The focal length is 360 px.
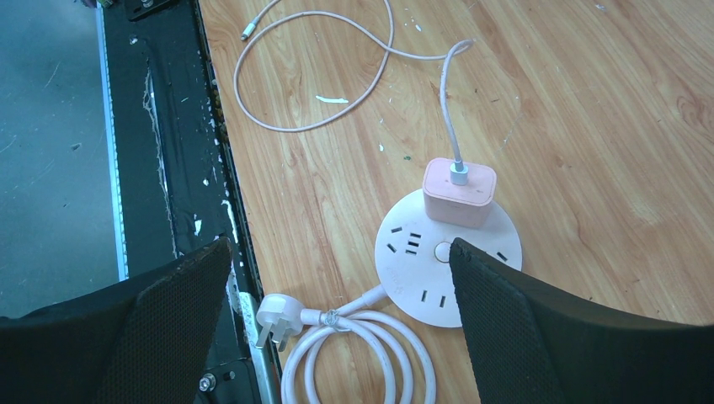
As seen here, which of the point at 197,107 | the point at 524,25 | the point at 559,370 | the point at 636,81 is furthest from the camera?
the point at 197,107

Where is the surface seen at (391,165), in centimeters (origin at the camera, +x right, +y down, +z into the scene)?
(3.2, -3.0, 31.1)

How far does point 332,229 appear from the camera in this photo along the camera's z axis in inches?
12.15

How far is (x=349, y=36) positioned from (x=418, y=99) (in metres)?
0.10

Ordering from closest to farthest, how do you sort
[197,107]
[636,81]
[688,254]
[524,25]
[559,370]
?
[559,370], [688,254], [636,81], [524,25], [197,107]

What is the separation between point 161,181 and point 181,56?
0.15 meters

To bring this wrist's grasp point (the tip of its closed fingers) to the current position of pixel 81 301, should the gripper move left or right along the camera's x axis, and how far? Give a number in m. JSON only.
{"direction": "left", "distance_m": 0.057}

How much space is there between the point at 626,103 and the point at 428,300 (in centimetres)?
21.7

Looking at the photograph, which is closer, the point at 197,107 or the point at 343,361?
the point at 343,361

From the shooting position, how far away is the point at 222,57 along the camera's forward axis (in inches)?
15.46

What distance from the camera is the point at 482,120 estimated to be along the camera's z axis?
0.30m

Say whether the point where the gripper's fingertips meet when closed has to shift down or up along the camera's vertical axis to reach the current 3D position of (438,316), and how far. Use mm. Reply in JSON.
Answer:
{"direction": "down", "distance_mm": 58}

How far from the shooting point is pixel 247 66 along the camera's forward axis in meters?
0.38

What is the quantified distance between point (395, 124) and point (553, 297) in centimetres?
25.2

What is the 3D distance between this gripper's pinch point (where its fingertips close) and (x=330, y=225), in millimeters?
161

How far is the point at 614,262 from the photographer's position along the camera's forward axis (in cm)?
25.1

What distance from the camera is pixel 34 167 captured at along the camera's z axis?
41.6 centimetres

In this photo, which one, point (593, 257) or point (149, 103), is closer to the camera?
point (593, 257)

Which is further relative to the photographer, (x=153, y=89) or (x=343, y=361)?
(x=153, y=89)

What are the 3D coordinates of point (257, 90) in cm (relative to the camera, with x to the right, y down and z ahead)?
(-9.9, -11.2, 36.9)

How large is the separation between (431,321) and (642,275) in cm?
14.8

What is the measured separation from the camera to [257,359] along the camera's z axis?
0.29 meters

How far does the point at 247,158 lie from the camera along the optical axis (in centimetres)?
34.9

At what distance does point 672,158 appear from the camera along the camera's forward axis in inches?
10.21

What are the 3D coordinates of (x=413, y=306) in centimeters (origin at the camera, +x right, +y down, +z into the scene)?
(4.1, 7.3, 24.8)

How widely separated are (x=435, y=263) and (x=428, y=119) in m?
0.13

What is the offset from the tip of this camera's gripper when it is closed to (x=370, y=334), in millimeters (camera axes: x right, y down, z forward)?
(18, 78, 112)
